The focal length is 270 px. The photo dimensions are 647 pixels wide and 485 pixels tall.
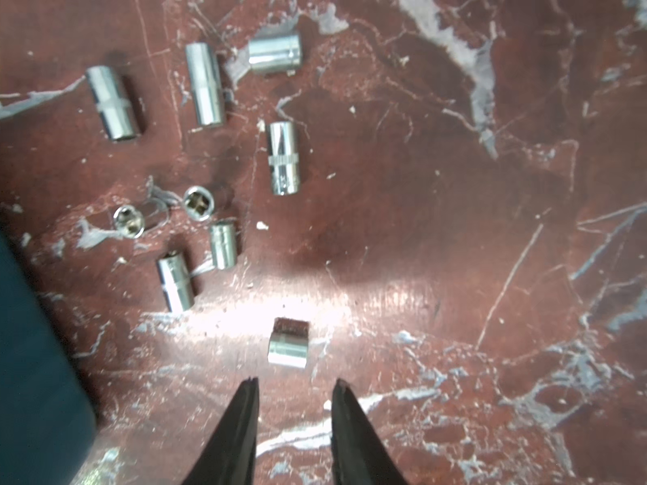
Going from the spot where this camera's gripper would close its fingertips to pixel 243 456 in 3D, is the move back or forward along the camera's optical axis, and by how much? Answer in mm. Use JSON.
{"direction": "back", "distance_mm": 26}

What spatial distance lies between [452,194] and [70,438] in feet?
0.712

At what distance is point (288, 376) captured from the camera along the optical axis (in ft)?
0.487

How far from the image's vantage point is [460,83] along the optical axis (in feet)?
0.361

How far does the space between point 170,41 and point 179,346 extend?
0.448 ft

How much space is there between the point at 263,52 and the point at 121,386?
0.600 feet

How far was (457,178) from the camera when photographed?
12.0 centimetres

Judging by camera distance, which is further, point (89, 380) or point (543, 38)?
point (89, 380)

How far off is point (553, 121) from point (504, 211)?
0.035 m

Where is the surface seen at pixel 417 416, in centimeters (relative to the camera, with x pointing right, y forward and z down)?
(5.0, 15.6, 8.8)

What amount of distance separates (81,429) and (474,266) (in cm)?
21.6

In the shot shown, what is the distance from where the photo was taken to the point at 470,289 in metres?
0.135

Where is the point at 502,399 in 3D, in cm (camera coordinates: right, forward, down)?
(9.0, 15.3, 7.5)

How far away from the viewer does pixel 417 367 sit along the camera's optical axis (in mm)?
147

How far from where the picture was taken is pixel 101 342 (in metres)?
0.142

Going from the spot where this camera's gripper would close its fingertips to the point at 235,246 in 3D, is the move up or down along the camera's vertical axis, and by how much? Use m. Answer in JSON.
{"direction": "up", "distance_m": 0.048}

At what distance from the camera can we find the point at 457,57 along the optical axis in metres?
0.108

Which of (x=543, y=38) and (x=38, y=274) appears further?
(x=38, y=274)

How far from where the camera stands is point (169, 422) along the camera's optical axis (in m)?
0.158

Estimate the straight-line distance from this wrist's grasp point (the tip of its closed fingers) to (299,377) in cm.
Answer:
5.7

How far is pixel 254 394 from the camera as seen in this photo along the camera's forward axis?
8.6cm

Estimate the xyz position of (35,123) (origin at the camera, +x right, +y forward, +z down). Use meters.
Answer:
(-0.132, 0.109, -0.051)

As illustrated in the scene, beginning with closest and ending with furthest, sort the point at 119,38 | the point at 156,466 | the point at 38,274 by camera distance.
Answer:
the point at 119,38 < the point at 38,274 < the point at 156,466

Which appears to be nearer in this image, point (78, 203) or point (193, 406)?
point (78, 203)

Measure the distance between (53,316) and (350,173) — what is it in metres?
0.177

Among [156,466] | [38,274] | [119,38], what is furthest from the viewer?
[156,466]

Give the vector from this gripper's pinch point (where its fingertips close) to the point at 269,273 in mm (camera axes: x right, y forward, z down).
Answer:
(-16, 36, -35)
